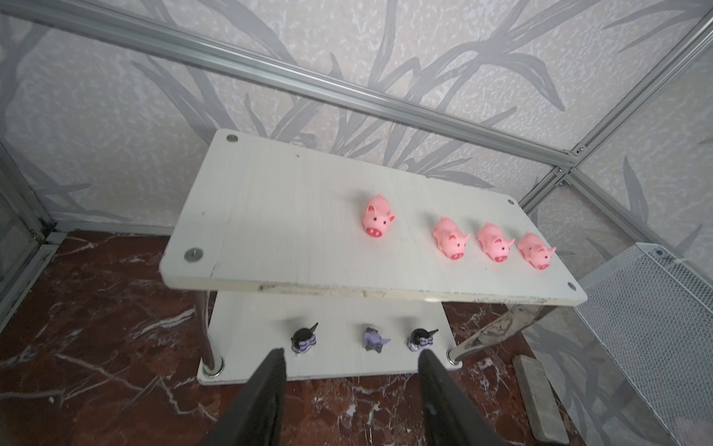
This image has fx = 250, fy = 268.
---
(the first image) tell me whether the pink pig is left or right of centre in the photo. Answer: right
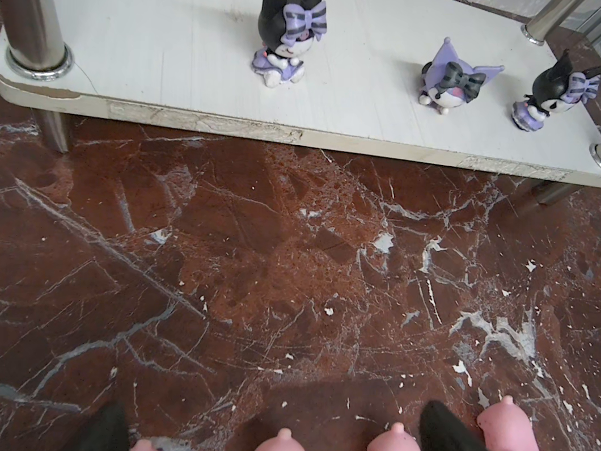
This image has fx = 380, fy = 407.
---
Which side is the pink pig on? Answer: right
